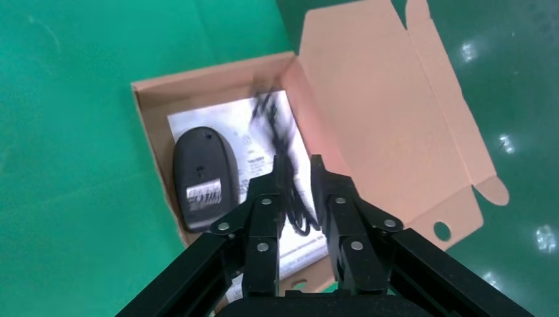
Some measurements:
the lid at pixel 382,111 distance from lens (inches) = 14.3
the surface at 423,166 distance from lens (inches) = 14.5
the surface at 160,252 distance from lens (inches) = 11.1
the surface at 494,242 distance from lens (inches) = 15.4
the surface at 136,191 distance from lens (inches) = 11.2
the surface at 133,216 distance from lens (inches) = 11.0
measured depth of the surface at 373,114 (inches) = 14.0
camera range to the surface at 320,303 (inches) = 2.6
